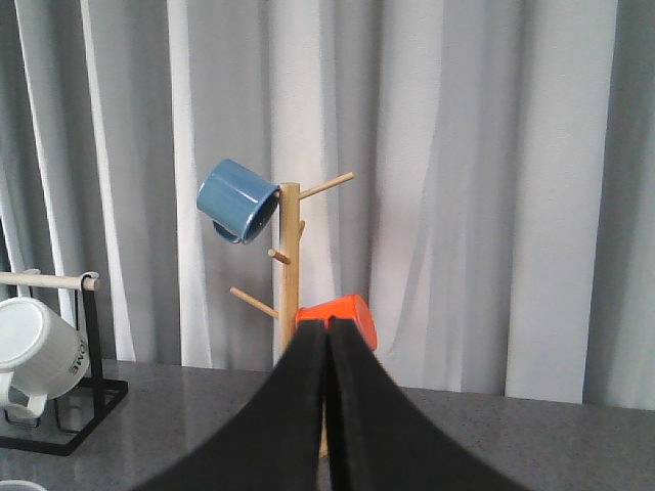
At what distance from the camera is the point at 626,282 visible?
61.5 centimetres

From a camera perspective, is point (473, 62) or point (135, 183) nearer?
point (473, 62)

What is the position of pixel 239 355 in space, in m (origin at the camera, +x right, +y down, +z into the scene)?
(-0.125, 0.181, 0.751)

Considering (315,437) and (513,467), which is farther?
(513,467)

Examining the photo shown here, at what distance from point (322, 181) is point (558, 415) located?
416 mm

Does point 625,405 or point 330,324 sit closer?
point 330,324

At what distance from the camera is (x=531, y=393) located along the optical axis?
669 mm

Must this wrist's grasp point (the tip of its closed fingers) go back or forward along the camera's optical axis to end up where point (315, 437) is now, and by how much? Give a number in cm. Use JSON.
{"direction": "back", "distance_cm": 4.2}

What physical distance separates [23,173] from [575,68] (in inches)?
28.92

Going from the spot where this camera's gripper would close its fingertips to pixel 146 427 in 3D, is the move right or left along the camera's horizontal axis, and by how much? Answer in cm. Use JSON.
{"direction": "left", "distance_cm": 21.3}

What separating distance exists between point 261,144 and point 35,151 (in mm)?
324

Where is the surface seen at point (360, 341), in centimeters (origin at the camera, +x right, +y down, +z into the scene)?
(0.7, 2.1, 9.8)

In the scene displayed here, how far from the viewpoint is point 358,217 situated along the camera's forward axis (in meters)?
0.67

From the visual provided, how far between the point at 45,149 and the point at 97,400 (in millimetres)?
340

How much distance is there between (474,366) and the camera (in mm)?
688

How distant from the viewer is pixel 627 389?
0.65 metres

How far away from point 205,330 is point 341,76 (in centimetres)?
40.1

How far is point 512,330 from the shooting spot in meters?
0.66

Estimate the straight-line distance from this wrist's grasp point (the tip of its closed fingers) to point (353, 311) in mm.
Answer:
425

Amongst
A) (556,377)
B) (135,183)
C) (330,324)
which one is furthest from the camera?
(135,183)

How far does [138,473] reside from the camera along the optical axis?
52.8cm

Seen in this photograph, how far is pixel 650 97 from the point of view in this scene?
1.838 ft

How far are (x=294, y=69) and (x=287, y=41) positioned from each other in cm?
3.3

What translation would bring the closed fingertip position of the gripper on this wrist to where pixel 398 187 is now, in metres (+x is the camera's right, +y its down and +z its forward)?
(0.090, -0.089, 0.511)

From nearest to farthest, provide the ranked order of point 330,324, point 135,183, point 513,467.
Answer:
1. point 330,324
2. point 513,467
3. point 135,183

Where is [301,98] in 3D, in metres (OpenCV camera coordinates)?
(-0.028, -0.168, 0.630)

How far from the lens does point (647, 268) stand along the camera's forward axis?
60.1 centimetres
